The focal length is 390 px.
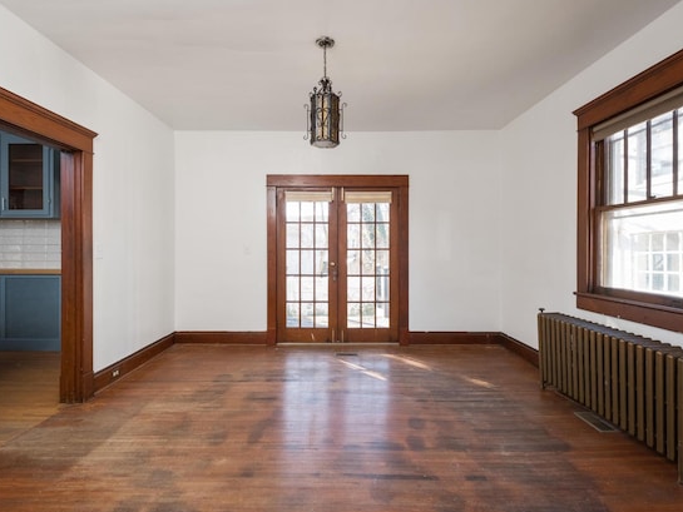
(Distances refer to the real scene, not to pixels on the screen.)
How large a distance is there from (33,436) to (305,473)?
6.76 feet

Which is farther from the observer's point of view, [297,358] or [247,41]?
[297,358]

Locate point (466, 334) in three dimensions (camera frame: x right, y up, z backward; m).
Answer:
(1.75, -1.11, -5.55)

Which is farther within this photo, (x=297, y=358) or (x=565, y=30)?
(x=297, y=358)

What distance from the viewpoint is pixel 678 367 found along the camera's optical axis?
2320 millimetres

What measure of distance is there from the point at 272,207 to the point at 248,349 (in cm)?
200

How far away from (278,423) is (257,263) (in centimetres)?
288

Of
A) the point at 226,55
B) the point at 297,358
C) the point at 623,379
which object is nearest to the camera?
the point at 623,379

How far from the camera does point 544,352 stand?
3796mm

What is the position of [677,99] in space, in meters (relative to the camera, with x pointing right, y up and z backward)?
(2.29, 1.07, -2.74)

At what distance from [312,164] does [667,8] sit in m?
3.88

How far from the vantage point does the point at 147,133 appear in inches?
185

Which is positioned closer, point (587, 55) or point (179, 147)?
point (587, 55)

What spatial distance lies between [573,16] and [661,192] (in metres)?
1.44

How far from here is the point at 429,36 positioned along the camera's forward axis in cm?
306

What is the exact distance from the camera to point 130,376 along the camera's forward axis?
4.14m

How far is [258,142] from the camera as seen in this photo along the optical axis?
5555 millimetres

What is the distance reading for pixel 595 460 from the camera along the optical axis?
8.34ft

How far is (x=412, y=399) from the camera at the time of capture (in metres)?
3.53

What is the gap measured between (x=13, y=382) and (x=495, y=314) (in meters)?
5.74

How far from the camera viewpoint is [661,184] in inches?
118

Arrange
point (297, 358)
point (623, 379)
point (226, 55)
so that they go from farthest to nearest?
point (297, 358) > point (226, 55) > point (623, 379)

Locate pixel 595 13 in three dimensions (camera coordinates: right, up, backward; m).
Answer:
(1.76, 1.69, -2.77)
